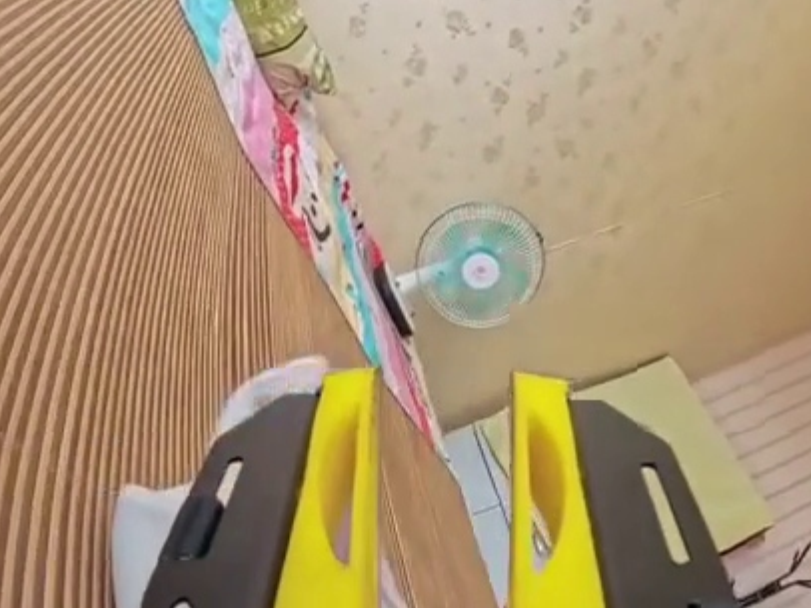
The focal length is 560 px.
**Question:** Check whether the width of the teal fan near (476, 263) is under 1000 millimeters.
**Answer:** Yes

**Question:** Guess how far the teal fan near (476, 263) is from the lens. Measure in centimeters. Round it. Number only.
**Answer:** 196

